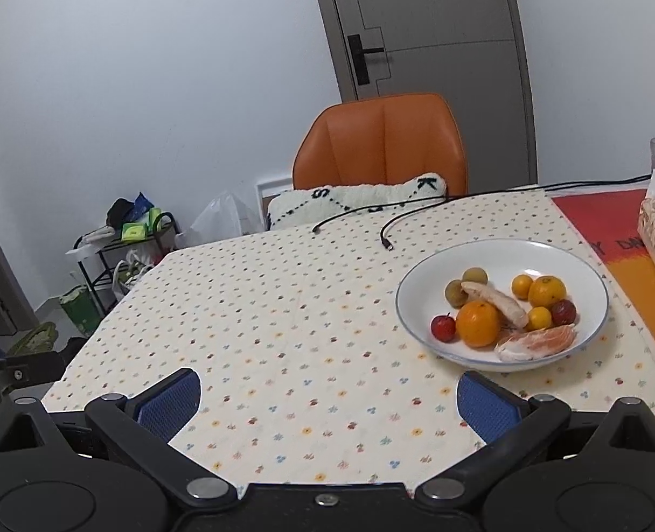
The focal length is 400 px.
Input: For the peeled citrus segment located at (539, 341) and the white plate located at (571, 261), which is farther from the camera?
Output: The white plate
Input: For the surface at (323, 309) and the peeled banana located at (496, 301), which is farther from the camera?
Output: The surface at (323, 309)
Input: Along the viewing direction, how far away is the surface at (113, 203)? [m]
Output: 2.076 meters
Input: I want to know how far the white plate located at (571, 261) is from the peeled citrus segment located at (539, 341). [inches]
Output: 5.1 inches
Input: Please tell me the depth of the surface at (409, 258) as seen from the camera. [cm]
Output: 52.7 centimeters
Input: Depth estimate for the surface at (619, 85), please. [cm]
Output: 86.7 centimeters
